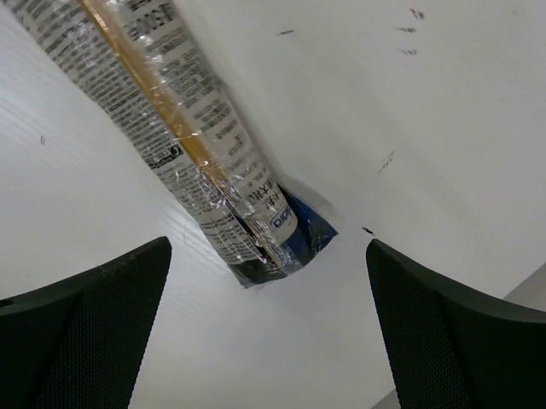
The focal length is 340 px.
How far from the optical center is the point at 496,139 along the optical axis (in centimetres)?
26.9

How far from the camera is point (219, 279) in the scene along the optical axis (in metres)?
0.267

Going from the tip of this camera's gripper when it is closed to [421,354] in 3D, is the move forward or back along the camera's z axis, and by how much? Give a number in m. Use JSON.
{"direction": "back", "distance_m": 0.057}

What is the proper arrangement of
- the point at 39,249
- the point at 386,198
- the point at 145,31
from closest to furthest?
the point at 145,31, the point at 39,249, the point at 386,198

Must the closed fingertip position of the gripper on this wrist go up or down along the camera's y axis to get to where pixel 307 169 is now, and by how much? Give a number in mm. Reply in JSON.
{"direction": "up", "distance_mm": 42}

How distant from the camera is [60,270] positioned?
0.235 metres

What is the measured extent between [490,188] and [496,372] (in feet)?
0.901

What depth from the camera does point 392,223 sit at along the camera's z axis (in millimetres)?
282

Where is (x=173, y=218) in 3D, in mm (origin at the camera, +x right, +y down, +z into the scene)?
(-76, 12, 237)

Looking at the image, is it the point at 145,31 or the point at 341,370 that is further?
the point at 341,370

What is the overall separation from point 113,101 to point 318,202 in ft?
0.503

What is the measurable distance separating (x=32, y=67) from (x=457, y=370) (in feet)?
0.766

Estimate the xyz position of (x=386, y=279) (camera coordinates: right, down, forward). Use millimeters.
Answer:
(38, 28, 122)

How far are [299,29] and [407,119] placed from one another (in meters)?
0.102

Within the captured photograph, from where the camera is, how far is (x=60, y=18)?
0.153m

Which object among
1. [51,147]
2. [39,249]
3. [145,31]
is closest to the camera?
[145,31]

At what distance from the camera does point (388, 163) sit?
0.256 meters

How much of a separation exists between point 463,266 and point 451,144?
13.3 centimetres

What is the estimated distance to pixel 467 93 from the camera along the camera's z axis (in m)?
0.246

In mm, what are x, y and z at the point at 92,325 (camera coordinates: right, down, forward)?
(-50, 33, 89)

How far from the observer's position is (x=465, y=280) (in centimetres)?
33.4

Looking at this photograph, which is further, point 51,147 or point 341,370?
point 341,370

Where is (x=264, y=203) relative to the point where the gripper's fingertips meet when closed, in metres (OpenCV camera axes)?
(-0.004, -0.018, 0.056)

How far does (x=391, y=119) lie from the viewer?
0.241 metres

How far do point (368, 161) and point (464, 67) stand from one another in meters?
0.094

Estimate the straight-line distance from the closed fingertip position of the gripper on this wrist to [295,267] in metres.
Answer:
0.084

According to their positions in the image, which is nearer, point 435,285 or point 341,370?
point 435,285
